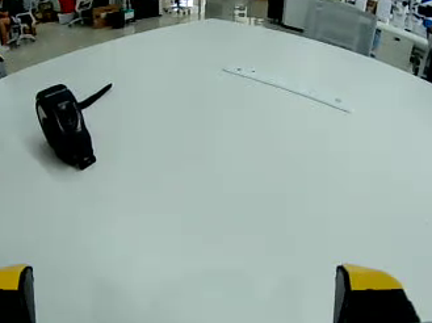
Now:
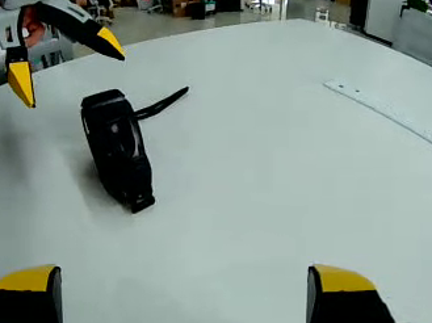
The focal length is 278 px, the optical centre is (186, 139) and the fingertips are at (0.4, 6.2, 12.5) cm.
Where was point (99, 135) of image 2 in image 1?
[53, 114]
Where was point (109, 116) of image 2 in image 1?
[59, 101]
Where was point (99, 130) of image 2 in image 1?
[52, 110]
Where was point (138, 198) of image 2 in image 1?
[84, 159]
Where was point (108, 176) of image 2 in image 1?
[59, 147]
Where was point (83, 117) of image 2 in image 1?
[38, 106]
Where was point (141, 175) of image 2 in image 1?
[84, 142]
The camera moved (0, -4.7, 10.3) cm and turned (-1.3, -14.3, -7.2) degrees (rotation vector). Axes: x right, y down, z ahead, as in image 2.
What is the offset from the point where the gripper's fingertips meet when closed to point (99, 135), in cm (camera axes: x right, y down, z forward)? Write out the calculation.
Same point in image 1: (53, 114)
Lens distortion: too large to triangulate
Estimated depth ≈ 23.2 cm
Right of the camera ≈ -7.5 cm
Down from the camera ≈ -0.3 cm
Offset = (right, down, depth) - fingertips = (-7.5, -0.3, 23.2) - (0.4, 6.2, 12.5) = (-7.9, -6.5, 10.7) cm
Is that point where the fingertips would close? no
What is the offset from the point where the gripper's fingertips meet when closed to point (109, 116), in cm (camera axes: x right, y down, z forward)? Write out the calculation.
Same point in image 1: (59, 101)
Lens distortion: too large to triangulate
Estimated depth ≈ 23.1 cm
Right of the camera ≈ -6.6 cm
Down from the camera ≈ -2.0 cm
Offset = (right, down, depth) - fingertips = (-6.6, -2.0, 23.1) - (0.4, 6.2, 12.5) = (-7.0, -8.2, 10.6) cm
Is that point where the fingertips would close? no
